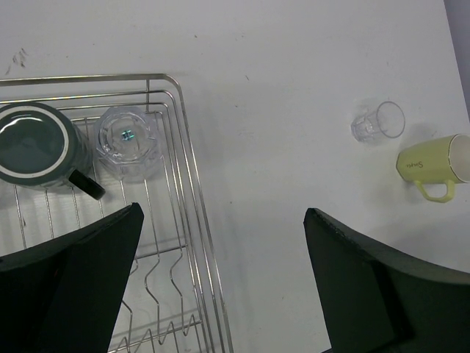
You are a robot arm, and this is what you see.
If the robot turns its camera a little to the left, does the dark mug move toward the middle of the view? Yes.
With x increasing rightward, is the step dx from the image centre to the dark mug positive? No.
